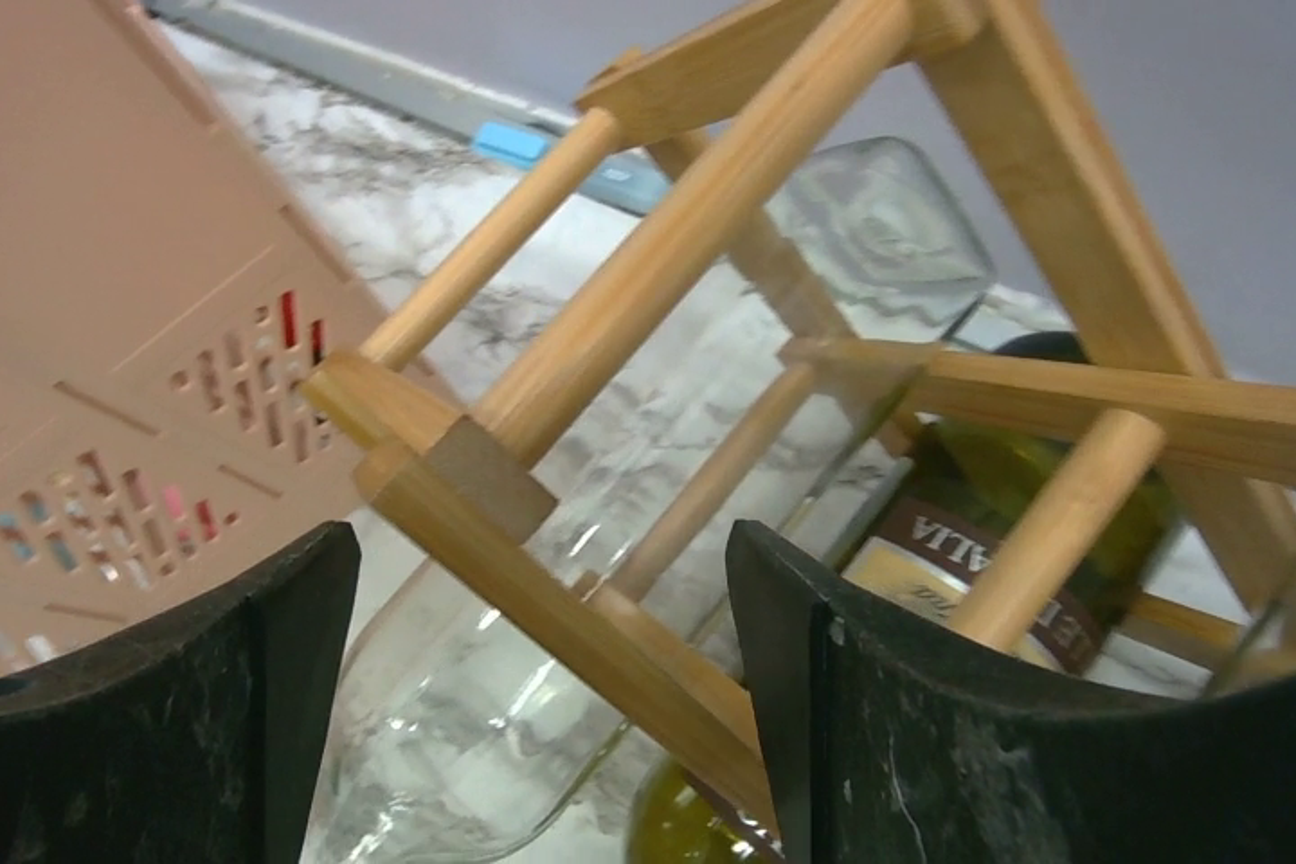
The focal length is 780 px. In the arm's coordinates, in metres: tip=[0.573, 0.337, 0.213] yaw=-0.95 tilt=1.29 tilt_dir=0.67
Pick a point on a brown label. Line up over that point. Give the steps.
Brown label: at (926, 576)
Going straight down, the gripper lands at: (545, 536)
Offset right in the picture ~ 0.085 m
Offset up in the picture ~ 0.004 m
Picture right, in the arm's axes = (cos(yaw), sin(yaw)) = (cos(-0.95), sin(-0.95)) = (0.582, -0.813)
Picture up, in the arm's axes = (-sin(yaw), cos(yaw)) = (0.813, 0.582)
Move = offset right * picture right + offset up * picture up = 0.085 * (0.582, -0.813) + 0.004 * (0.813, 0.582) = (0.053, -0.067) m
New position = tip + move = (0.573, 0.337) + (0.053, -0.067) = (0.626, 0.270) m
Distance to move = sqrt(0.053**2 + (-0.067)**2) = 0.085 m
Already lined up (within 0.02 m)? 0.085 >= 0.02, so no
